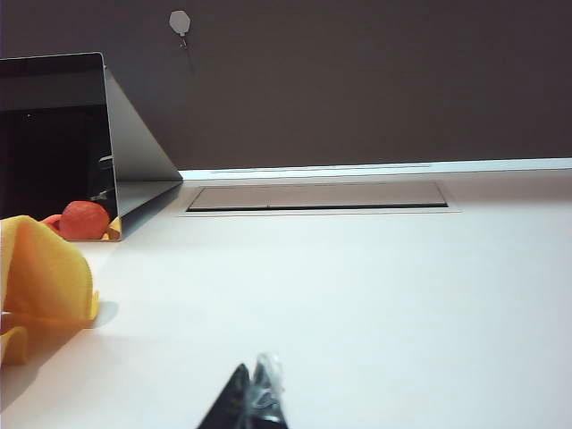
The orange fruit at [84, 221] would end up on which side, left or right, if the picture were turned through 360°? Left.
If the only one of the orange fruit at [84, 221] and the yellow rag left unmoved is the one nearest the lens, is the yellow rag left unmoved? Yes.
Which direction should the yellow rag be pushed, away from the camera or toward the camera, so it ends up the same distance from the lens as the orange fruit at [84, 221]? Away from the camera.
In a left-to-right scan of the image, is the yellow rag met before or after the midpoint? Before.
